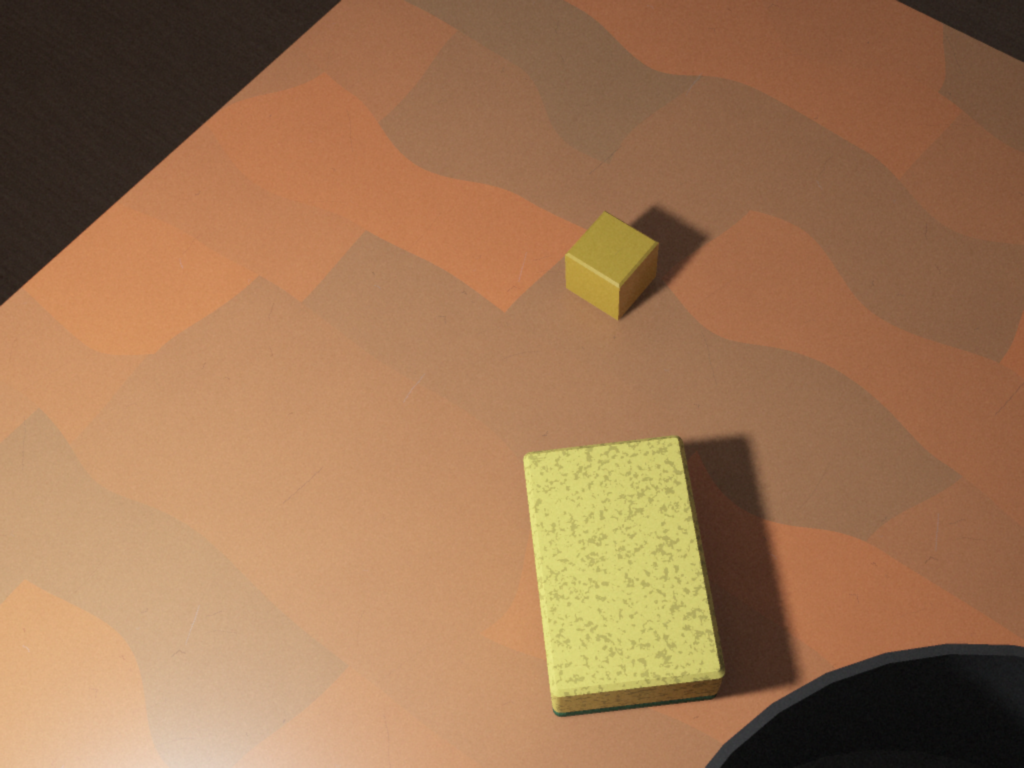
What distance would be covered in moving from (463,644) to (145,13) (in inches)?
61.86

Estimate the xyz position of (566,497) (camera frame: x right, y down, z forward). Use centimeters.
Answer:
(2.0, 4.2, 45.4)

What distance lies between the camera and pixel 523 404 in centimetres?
51.0

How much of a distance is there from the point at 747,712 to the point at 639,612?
0.190ft

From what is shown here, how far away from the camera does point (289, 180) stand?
57.0cm

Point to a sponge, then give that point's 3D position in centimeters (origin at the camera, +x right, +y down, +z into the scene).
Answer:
(622, 577), at (3.9, 6.8, 43.8)

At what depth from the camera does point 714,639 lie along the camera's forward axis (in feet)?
1.40

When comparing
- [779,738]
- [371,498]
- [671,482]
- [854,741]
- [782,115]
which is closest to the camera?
[779,738]

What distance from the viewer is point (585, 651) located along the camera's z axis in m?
0.43

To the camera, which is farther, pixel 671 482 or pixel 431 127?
pixel 431 127

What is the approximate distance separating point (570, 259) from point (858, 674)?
0.23 meters

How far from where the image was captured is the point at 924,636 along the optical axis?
45.6cm

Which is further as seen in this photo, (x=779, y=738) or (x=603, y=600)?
(x=603, y=600)

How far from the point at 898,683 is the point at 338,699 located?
20.4cm

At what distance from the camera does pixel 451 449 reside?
502mm

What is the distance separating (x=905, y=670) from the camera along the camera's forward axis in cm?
34.6

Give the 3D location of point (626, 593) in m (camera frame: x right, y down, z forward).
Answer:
(0.040, 0.074, 0.435)

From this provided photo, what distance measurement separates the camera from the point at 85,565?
1.597ft
